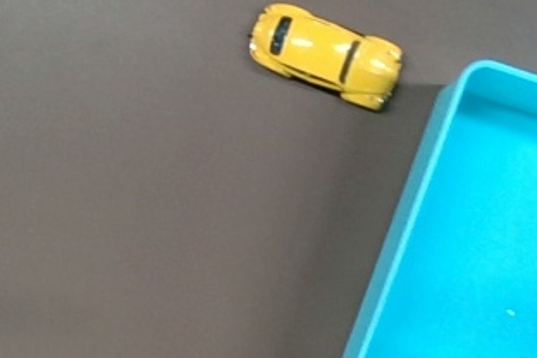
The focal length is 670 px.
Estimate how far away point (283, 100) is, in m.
0.490
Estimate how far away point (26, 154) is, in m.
0.506
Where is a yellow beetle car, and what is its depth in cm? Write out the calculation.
Location: (300, 45)
Opposite edges: (253, 27), (396, 82)
Span in pixels = sqrt((396 - 253)^2 + (82 - 27)^2) = 153 px
Physical span: about 10.7 cm
Depth = focal length * physical span / span in pixels = 670 * 10.7 / 153 = 46.9 cm
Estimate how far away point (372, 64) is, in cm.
45.7
